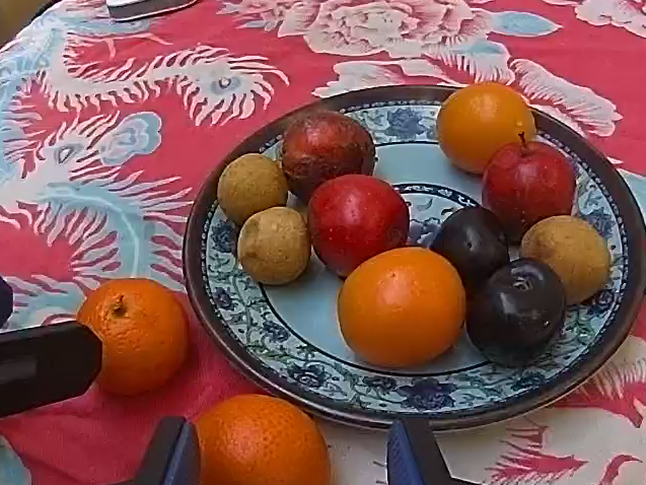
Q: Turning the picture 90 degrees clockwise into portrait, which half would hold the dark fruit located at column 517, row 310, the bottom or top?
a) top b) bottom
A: b
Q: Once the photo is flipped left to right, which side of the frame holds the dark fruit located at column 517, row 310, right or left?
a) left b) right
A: a
